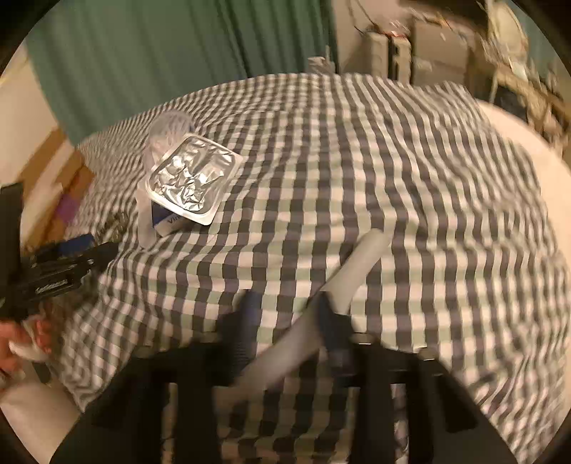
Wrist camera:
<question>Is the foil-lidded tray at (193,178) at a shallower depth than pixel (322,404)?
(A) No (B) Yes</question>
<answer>(A) No</answer>
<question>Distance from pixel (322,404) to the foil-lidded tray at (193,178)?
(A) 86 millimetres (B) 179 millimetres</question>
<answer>(B) 179 millimetres</answer>
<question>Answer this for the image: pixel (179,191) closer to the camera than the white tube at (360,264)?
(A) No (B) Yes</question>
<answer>(A) No</answer>
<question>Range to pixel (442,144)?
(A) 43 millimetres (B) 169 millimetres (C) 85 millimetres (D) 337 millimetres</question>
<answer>(B) 169 millimetres</answer>
